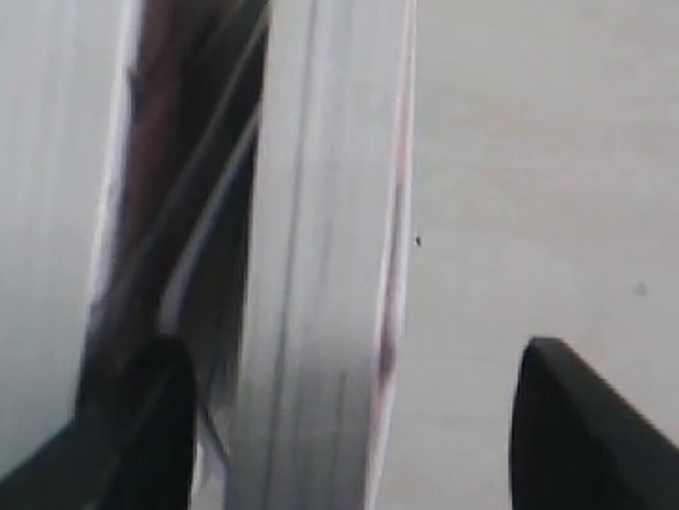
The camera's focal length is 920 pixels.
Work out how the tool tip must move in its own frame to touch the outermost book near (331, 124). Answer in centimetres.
Left: 0.3 centimeters; up: 3.8 centimeters; forward: 0.1 centimeters
